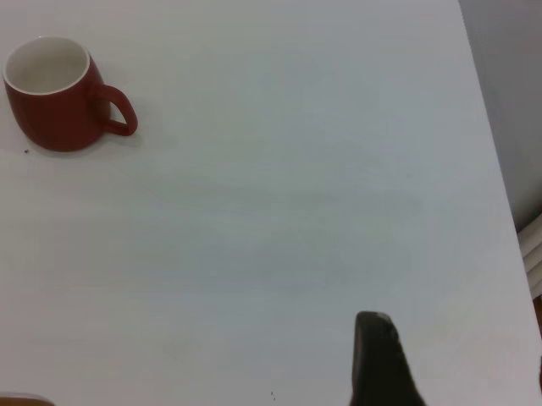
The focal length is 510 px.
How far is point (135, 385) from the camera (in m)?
0.44
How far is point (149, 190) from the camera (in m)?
0.53
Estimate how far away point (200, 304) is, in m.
0.47
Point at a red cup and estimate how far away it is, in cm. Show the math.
Position in the image: (55, 97)
Edge pixels: (48, 37), (85, 147)
Apparent span = sqrt((85 - 48)^2 + (147 - 37)^2) = 116 px
True span ≈ 11.1 cm
Depth = focal length * true span / apparent span = 510 * 11.1 / 116 = 48.8 cm
